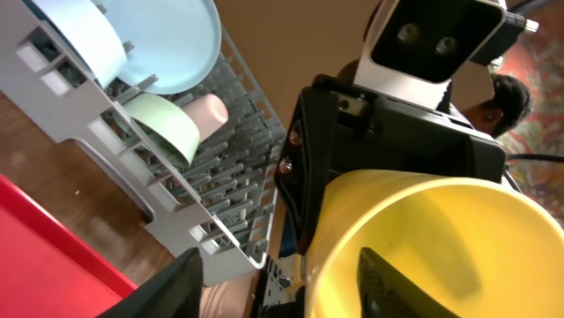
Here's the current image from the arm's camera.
**Question:** From this vantage point, how far off is the spot at (121, 81)? Report lengths in millimetres. Roughly is fine. Digits only.
**Answer:** 433

**Question:** So how far away from us is the spot at (32, 94) in this picture? Report lengths in millimetres. Roughly is fine. Digits only.
**Answer:** 312

**Question:** How far is it from the spot at (32, 94) over to the spot at (146, 124)? Report lengths in millimetres. Roughly is fine. Digits only.
**Answer:** 125

**Question:** Hey, which is nearer the camera, the spot at (543, 63) or the spot at (112, 238)?
**Answer:** spot at (112, 238)

**Question:** Which one's nearer, the spot at (146, 124) or the spot at (492, 280)?
**Answer:** spot at (492, 280)

